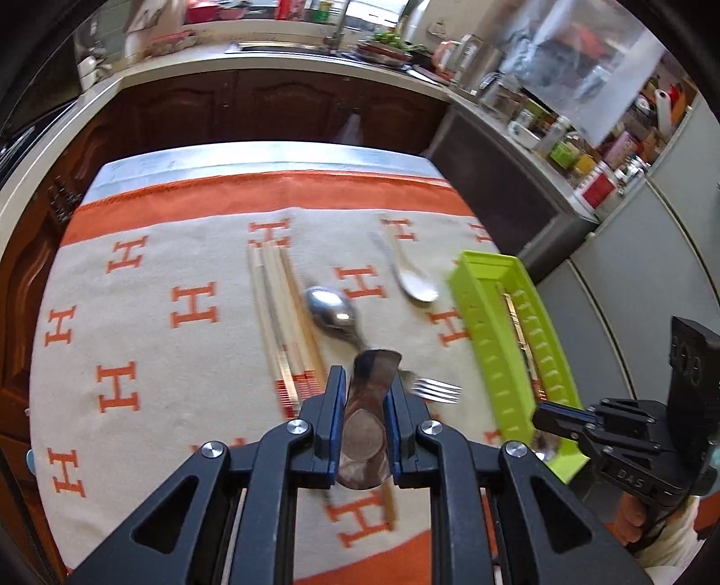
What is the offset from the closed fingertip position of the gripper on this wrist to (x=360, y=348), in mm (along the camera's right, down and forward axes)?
(2, 4, 125)

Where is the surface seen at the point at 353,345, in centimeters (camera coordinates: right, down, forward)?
(-0.4, 3.7, 25.7)

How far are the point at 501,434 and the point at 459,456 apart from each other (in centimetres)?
24.4

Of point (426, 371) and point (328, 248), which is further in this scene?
point (328, 248)

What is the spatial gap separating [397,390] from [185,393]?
0.596 ft

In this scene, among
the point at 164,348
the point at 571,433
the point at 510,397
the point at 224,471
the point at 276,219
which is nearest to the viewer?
the point at 224,471

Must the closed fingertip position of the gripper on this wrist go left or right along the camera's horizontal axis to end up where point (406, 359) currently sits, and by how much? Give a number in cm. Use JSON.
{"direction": "right", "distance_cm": 4.7}

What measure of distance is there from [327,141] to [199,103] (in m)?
0.454

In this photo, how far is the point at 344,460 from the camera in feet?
0.359

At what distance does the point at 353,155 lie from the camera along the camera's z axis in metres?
0.452

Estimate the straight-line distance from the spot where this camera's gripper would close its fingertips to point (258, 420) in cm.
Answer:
11.7

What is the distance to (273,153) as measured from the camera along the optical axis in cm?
39.1

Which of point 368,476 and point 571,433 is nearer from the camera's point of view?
point 368,476

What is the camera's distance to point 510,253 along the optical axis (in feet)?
2.390

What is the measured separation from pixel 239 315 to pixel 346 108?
0.814 m

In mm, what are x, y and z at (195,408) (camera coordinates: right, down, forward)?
(-131, 83, 183)

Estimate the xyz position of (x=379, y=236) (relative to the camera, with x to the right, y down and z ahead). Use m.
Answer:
(0.026, -0.088, 0.345)

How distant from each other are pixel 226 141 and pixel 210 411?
0.812 meters

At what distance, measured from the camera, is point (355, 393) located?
0.402 feet

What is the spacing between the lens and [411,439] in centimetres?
7.6

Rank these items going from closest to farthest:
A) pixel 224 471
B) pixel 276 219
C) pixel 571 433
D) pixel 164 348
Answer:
pixel 224 471, pixel 571 433, pixel 164 348, pixel 276 219

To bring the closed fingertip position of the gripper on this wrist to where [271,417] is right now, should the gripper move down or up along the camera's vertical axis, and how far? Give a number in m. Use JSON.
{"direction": "down", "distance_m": 0.054}

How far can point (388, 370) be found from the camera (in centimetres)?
12.7

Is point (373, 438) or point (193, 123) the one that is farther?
point (193, 123)

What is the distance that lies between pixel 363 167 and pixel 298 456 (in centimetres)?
46.2

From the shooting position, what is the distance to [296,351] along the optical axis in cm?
23.4

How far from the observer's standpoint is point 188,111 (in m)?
0.525
